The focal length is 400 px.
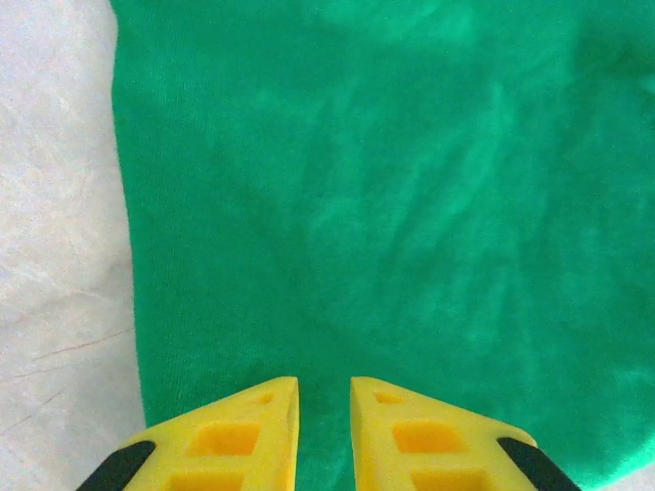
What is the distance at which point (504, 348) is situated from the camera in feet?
0.462

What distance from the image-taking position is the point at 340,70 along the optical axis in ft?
0.419

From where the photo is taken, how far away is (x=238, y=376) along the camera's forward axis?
0.109 meters

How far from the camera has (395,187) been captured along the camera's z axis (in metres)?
0.130

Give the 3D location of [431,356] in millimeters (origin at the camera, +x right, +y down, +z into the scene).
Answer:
(36, 36, 132)

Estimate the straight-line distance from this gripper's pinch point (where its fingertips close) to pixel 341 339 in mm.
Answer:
30

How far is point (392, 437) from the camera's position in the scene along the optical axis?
0.065m

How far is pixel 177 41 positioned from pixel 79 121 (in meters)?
0.036

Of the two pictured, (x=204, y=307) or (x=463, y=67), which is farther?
(x=463, y=67)

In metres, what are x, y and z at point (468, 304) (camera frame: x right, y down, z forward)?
(0.050, 0.020, 0.137)

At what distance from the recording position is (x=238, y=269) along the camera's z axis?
11.4 centimetres

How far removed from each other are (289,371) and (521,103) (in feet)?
0.428

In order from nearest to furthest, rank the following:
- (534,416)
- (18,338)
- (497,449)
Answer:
(497,449) → (18,338) → (534,416)

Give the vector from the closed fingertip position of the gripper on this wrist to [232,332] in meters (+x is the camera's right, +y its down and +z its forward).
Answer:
(-0.025, -0.012, 0.017)

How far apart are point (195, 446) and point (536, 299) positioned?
0.431 feet

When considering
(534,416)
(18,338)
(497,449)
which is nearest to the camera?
(497,449)

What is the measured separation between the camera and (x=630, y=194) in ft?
0.542

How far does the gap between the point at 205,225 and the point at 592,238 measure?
15.0 centimetres

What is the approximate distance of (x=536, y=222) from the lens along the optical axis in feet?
0.501

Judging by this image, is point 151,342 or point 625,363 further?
point 625,363

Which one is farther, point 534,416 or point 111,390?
point 534,416

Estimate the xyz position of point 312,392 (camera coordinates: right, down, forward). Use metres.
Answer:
(-0.003, 0.042, 0.116)

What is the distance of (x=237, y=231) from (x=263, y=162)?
2.2cm

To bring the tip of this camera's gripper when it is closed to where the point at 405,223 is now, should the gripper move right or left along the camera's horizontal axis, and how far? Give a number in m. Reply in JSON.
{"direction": "right", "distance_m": 0.027}

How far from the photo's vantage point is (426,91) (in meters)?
0.137

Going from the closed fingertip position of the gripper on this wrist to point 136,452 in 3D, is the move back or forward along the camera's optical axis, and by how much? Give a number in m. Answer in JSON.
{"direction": "back", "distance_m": 0.032}
